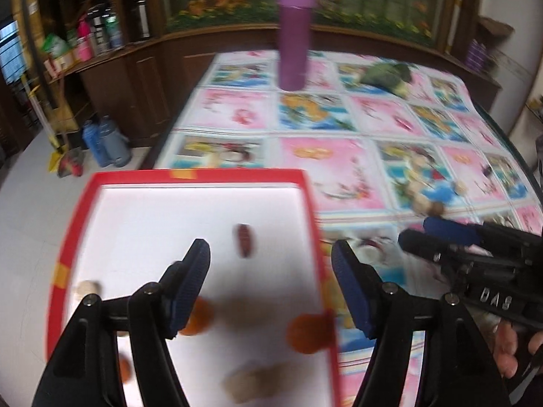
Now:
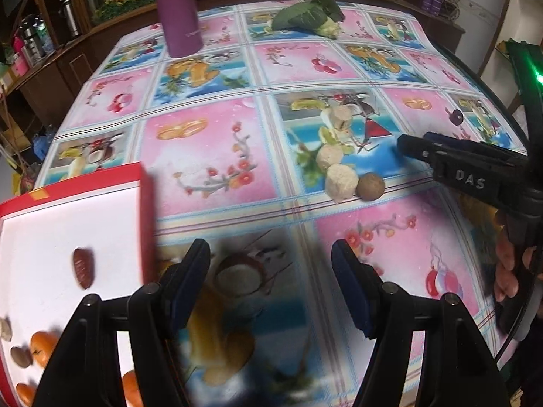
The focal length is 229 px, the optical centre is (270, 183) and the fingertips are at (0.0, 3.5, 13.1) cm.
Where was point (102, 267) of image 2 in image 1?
[263, 241]
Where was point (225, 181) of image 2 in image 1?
[354, 194]
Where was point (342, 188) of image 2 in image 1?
[424, 208]
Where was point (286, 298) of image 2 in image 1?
[394, 267]
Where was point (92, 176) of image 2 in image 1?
[250, 171]
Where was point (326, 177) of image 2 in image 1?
[414, 200]
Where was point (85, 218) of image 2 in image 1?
[238, 202]
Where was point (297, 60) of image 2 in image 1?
[383, 115]
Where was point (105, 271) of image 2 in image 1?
[266, 244]
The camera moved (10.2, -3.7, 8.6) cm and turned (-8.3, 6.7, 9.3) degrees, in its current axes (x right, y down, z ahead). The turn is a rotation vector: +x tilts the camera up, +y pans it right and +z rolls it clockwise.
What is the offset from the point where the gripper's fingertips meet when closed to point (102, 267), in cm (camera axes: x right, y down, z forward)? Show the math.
In image 1: (263, 241)
Lens distortion: too large to triangulate
Depth by eye ≈ 13.1 cm
Right of the camera ≈ -12.9 cm
Down from the camera ≈ 6.4 cm
Offset = (right, down, depth) − fingertips = (-12.9, 6.4, 13.1) − (0.0, 3.5, 13.1) = (-12.9, 2.9, 0.0) cm
Would closing now pinch that exact spot? no
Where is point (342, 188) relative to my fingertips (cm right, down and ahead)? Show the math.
In image 1: (424, 208)
Lens distortion: too large to triangulate
Depth by eye ≈ 15.8 cm
Right of the camera = (x − centre x) × depth ÷ focal length = (342 − 270) × 15.8 ÷ 229 = 5.0 cm
Down from the camera = (y − centre y) × depth ÷ focal length = (188 − 183) × 15.8 ÷ 229 = 0.3 cm
Offset = (right, down, depth) − fingertips = (5.0, 0.3, 15.8) − (0.0, 3.5, 13.1) = (5.0, -3.2, 2.7) cm
Would closing now pinch that exact spot? no
